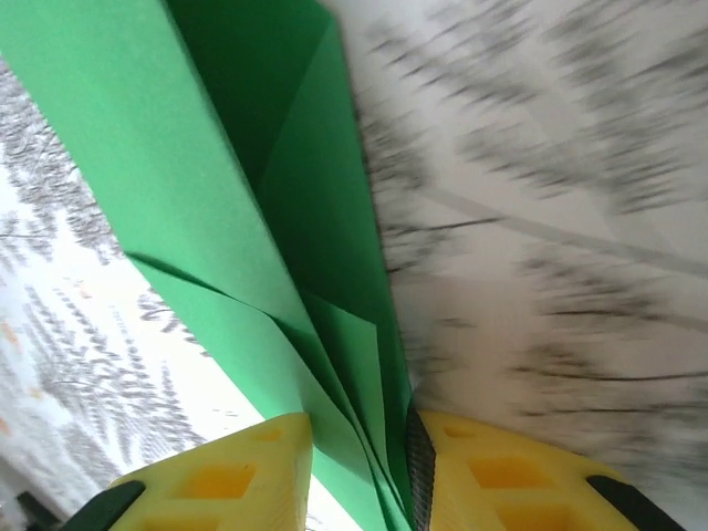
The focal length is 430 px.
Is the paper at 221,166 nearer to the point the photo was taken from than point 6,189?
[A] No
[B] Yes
B
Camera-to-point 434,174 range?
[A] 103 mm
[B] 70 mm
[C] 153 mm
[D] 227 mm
B
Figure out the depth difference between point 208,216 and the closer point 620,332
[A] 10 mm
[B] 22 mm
B
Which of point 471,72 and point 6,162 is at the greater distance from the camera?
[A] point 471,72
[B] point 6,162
B
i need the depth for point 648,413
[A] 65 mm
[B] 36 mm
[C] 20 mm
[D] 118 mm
A
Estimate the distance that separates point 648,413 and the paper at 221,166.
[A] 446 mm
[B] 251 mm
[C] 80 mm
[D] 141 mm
C
